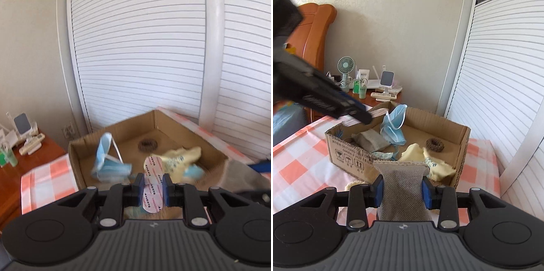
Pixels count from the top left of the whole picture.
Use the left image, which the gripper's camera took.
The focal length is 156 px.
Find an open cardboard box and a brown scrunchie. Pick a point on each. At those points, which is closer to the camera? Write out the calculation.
Open cardboard box: pixel (155, 123), depth ≈ 44.7 cm
Brown scrunchie: pixel (147, 145), depth ≈ 37.8 cm
Depths: 37.8 < 44.7
Closer to the camera: brown scrunchie
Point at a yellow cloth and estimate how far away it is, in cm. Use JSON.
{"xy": [183, 158], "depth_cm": 31.5}
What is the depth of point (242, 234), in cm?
4.6
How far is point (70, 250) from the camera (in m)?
0.039
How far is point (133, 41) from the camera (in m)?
0.494
